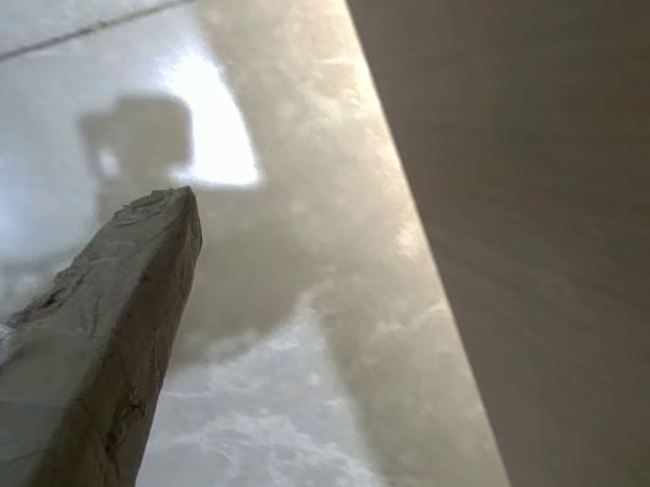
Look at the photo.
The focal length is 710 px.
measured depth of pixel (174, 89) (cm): 56
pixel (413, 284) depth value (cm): 62
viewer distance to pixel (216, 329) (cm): 59
